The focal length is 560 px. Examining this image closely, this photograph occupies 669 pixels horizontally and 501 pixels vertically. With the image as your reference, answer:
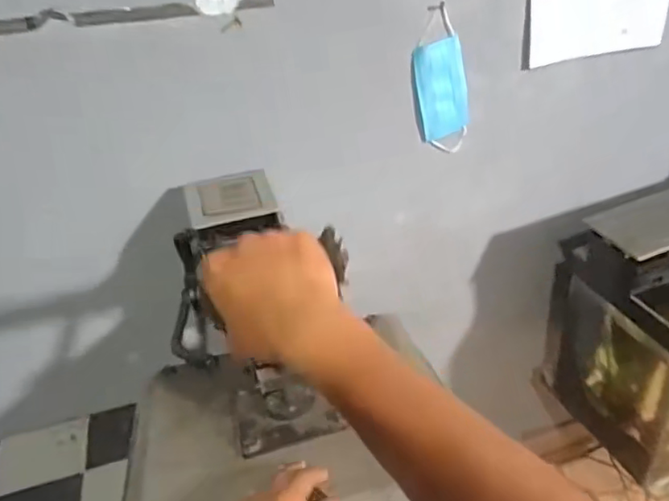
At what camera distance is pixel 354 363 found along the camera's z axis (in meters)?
0.325

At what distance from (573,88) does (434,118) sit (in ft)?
1.152

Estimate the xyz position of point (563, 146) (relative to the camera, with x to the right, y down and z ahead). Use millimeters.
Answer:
(515, -233, 1225)

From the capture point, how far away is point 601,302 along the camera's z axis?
1.082 metres

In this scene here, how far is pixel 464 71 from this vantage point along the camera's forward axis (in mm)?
1022

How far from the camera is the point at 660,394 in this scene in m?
1.034

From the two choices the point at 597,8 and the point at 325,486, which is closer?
the point at 325,486

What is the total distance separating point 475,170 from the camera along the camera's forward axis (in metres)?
1.126

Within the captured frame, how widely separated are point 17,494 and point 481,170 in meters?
0.990

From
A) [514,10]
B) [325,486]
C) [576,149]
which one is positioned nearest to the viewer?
[325,486]

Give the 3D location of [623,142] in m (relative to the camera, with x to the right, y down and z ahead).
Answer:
(0.688, -0.257, 1.282)

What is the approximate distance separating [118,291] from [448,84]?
73.4 cm

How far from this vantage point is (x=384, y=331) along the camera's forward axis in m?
0.803

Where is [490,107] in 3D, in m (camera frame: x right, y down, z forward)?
(0.304, -0.277, 1.071)

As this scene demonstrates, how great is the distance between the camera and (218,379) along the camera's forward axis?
76.6cm

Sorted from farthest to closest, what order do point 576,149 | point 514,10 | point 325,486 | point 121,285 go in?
point 576,149
point 121,285
point 514,10
point 325,486

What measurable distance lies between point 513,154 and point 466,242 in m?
0.207

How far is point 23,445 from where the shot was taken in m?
0.985

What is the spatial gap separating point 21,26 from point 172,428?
1.963 feet

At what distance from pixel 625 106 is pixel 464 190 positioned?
17.94 inches

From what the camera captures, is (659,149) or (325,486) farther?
(659,149)

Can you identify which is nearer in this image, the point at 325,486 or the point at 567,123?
the point at 325,486

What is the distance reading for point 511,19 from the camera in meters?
1.000
